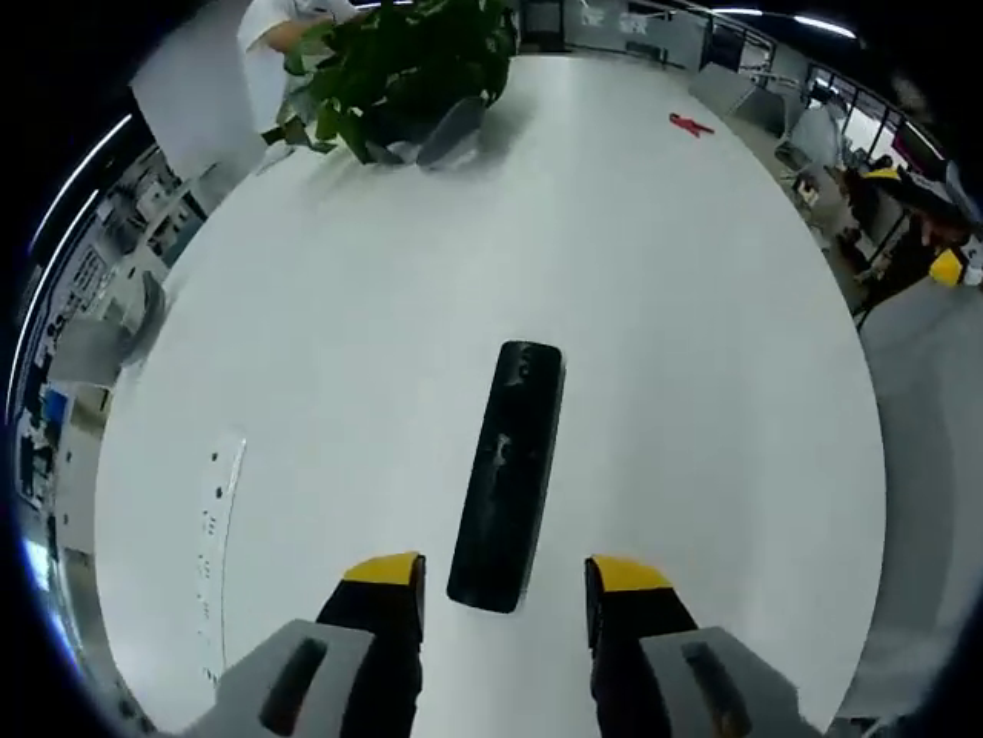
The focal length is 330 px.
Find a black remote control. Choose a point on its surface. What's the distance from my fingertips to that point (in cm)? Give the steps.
Where the fingertips would meet: pixel (502, 519), depth ≈ 12.4 cm
Black remote control: pixel (510, 472), depth ≈ 17.0 cm
Forward = object depth − fingertip depth = 17.0 − 12.4 = 4.6 cm
Right of the fingertips ≈ 0.4 cm
Down from the fingertips ≈ -0.9 cm
Distance = √(forward² + right² + down²) = √(4.6² + 0.4² + (-0.9)²) = 4.7 cm
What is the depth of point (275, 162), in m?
0.48
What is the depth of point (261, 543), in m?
0.17
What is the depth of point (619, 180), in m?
0.29
